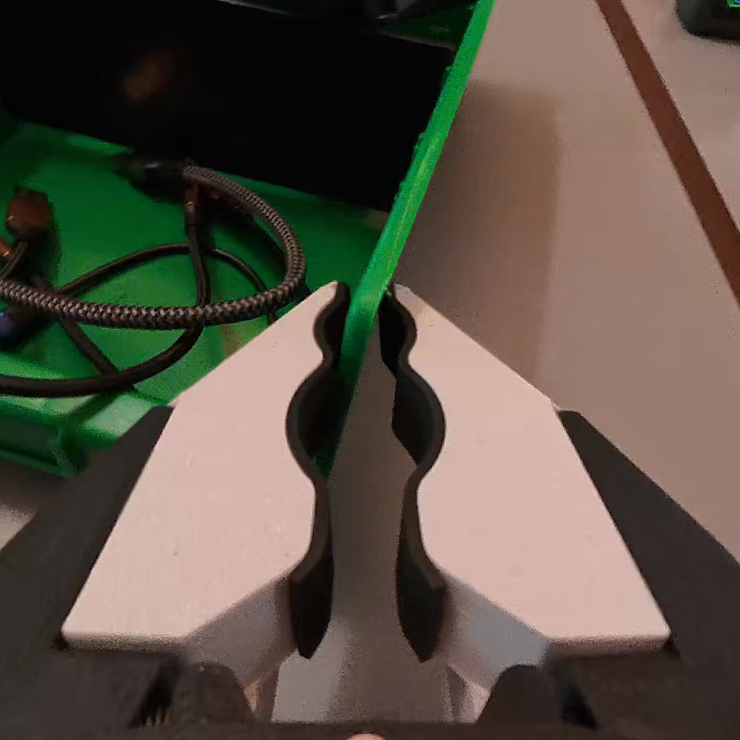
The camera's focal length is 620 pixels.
Q1. Report the depth value at the spot at (530,579).
A1. ~7.1 centimetres

Q2. Report the depth value at the spot at (401,81).
A2. ~20.7 centimetres

Q3. Report the depth value at the spot at (565,70).
A3. ~35.5 centimetres

Q4. Report the depth value at the spot at (280,12).
A4. ~19.9 centimetres

Q5. Report the depth value at the spot at (205,283).
A5. ~22.5 centimetres

Q6. Report the depth value at the spot at (294,84).
A6. ~21.9 centimetres

Q7. how about the spot at (665,553), is it farther than 10 centimetres from the camera
A7. nope

